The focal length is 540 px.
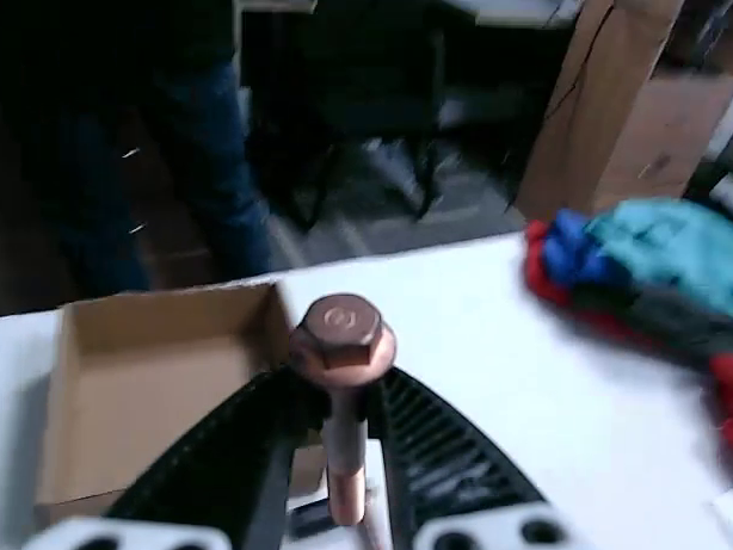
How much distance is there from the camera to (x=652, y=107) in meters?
1.716

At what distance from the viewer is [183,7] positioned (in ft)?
2.707

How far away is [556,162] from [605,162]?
0.225 m

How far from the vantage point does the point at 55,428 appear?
12.31 inches

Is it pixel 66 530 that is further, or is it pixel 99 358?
pixel 99 358

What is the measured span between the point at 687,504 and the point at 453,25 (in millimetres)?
2202

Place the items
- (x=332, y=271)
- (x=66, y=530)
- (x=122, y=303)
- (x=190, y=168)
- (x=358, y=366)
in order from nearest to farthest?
(x=66, y=530)
(x=358, y=366)
(x=122, y=303)
(x=332, y=271)
(x=190, y=168)

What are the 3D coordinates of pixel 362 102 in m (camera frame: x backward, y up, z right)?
(-1.853, 0.594, -0.014)

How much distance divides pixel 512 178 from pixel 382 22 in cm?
92.5

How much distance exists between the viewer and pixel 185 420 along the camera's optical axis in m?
0.381

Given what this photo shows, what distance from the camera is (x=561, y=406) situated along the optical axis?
425mm

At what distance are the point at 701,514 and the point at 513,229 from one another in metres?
1.810

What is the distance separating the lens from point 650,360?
47.9 cm

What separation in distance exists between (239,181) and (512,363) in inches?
32.32

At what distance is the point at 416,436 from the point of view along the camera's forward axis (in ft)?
0.335

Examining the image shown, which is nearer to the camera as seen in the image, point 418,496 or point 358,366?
point 418,496

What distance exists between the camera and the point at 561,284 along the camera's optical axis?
51.0cm

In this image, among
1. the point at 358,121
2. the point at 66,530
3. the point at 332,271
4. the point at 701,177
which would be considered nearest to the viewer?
the point at 66,530

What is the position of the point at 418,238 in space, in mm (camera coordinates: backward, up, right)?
(-1966, 135, 190)

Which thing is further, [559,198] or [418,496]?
[559,198]

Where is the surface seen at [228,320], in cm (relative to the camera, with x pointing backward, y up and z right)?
(-44.7, -3.8, -11.4)

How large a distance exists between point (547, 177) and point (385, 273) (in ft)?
5.576

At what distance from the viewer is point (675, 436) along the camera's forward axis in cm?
41.5
